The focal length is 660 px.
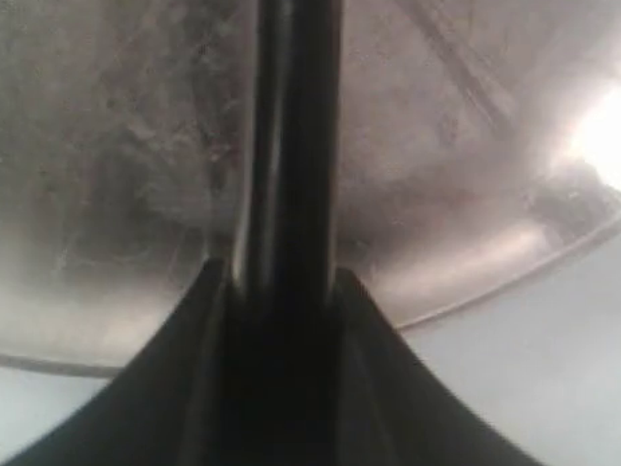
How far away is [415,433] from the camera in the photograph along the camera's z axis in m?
0.07

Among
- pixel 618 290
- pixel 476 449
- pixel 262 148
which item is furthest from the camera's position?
pixel 618 290

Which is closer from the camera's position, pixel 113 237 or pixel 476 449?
pixel 476 449

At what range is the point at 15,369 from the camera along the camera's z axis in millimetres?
139

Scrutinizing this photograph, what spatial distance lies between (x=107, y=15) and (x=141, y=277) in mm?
50

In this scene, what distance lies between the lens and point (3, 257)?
0.13 metres

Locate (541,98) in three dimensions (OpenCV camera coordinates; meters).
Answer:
(0.046, -0.027, 0.131)

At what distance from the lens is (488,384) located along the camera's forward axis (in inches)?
6.18

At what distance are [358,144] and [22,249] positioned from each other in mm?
68

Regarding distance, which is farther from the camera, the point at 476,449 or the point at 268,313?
the point at 268,313

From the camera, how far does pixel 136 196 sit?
0.12 metres

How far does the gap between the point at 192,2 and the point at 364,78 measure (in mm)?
35

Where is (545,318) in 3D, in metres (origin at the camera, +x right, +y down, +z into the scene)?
(0.052, 0.019, 0.152)

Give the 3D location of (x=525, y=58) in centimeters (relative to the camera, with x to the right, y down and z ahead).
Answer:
(4.2, -3.4, 12.8)

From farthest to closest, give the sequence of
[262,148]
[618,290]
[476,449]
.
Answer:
1. [618,290]
2. [262,148]
3. [476,449]

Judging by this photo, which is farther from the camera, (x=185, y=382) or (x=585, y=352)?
(x=585, y=352)

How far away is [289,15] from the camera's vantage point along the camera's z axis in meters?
0.10

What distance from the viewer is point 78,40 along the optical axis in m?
0.11

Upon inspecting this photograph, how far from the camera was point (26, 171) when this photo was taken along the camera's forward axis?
121 mm

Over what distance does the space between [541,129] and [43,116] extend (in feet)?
0.32

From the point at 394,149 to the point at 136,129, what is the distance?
5.0 centimetres

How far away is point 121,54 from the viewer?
11.6 centimetres

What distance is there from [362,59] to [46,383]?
0.306ft
